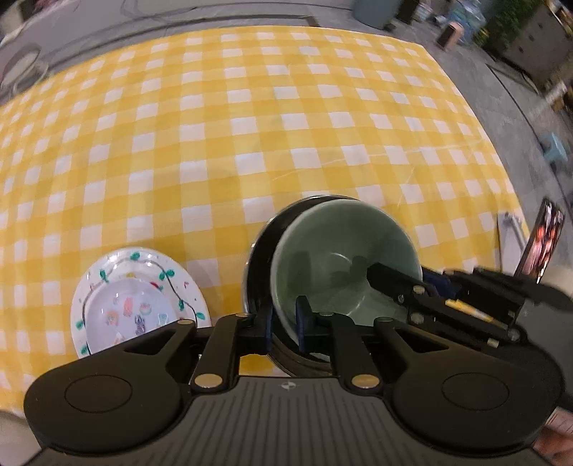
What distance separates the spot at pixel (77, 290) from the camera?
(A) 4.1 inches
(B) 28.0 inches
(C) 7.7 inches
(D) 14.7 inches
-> C
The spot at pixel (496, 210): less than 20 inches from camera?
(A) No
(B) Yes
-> B
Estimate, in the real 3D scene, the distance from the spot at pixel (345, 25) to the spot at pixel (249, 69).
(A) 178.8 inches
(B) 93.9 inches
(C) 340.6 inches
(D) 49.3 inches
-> D
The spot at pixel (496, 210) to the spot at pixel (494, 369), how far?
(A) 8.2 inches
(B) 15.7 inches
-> B
